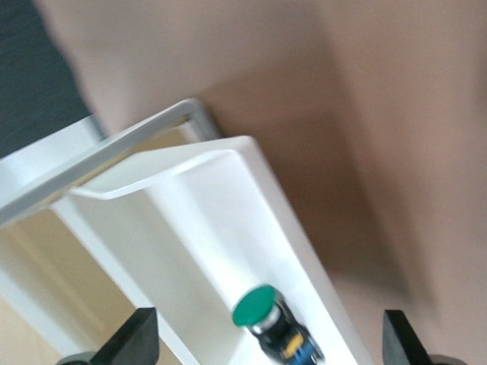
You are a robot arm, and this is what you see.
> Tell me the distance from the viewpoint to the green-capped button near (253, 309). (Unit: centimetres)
30.6 cm.
